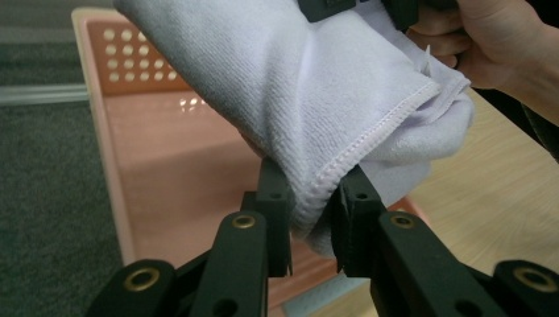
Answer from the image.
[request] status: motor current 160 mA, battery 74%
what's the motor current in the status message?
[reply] 160 mA
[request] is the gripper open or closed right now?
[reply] mostly closed, pinching something
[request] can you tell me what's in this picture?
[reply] black gripper jaws are pinching a pale towel over a pink basket, with a hand at the upper right and a light wooden surface below.
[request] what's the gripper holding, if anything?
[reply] a pale towel
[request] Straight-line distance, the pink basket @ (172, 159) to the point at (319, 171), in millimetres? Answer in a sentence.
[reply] Measured point to point, the pink basket @ (172, 159) and the point at (319, 171) are 234 millimeters apart.
